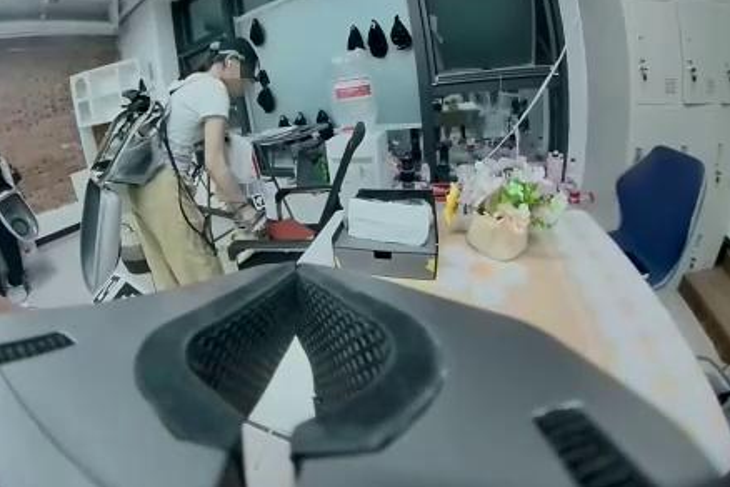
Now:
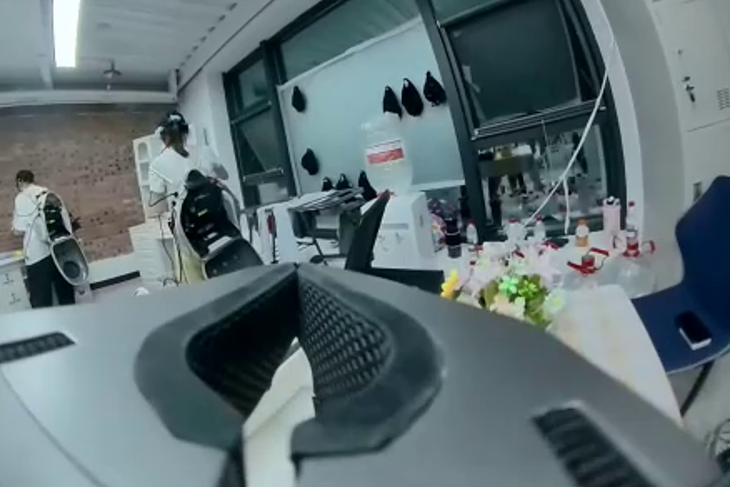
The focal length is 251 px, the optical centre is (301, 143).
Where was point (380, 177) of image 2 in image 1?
[347, 112]
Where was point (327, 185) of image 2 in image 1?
[284, 123]
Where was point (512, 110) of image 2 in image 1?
[470, 64]
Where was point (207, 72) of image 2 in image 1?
[154, 0]
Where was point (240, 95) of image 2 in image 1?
[190, 27]
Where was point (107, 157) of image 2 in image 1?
[42, 98]
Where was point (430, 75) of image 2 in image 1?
[398, 20]
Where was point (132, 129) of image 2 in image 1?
[68, 64]
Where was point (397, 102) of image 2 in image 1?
[362, 42]
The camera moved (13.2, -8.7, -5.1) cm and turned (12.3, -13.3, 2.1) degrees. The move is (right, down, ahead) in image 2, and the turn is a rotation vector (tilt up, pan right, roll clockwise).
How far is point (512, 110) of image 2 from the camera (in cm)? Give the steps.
Match in image 1: (470, 64)
Lens distortion: too large to triangulate
Depth: about 136.8 cm
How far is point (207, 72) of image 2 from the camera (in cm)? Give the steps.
Match in image 1: (154, 0)
Lens distortion: too large to triangulate
Depth: about 325.1 cm
